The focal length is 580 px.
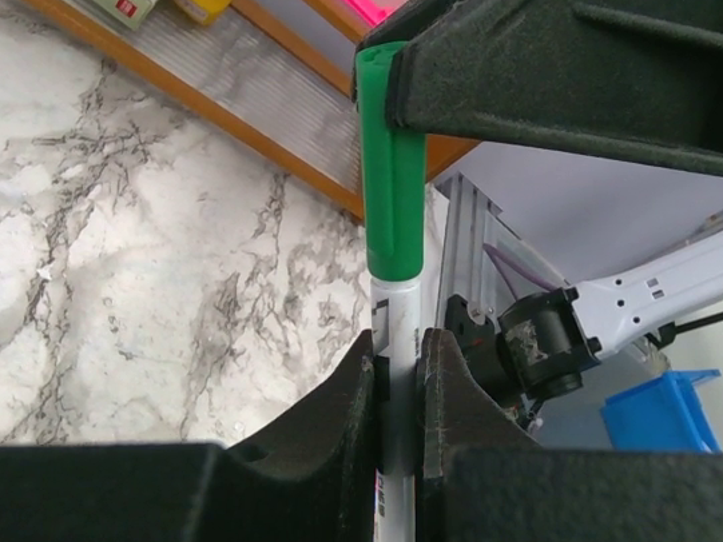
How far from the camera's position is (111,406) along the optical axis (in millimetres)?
350

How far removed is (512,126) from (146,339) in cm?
33.6

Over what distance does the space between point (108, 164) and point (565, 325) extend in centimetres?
37.1

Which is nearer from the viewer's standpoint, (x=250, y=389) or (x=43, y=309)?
(x=43, y=309)

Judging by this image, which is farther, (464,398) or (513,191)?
(513,191)

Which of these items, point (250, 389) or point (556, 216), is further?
point (556, 216)

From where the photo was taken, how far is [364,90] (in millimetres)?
97

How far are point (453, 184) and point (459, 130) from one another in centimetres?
67.5

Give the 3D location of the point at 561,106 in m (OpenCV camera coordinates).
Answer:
(0.036, -0.029, 0.099)

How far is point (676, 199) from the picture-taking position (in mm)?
744

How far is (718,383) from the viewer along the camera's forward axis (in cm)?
232.4

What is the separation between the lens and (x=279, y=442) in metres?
0.079

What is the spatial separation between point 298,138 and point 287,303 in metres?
0.177

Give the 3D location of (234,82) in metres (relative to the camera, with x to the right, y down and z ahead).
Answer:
(-0.114, -0.173, 0.546)

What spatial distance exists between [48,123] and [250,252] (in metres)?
0.160

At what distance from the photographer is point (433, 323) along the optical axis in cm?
59.9

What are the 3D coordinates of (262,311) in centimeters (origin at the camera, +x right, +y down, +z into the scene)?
(-7.4, 3.1, 45.5)

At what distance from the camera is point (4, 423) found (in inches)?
12.32

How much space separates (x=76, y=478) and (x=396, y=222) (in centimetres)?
7.6

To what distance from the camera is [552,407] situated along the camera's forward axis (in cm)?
66.9

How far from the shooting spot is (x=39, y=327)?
34.5 cm

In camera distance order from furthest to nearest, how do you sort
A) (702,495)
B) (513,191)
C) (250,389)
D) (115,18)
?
(513,191) → (115,18) → (250,389) → (702,495)

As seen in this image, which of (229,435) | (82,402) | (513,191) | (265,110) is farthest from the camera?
(513,191)
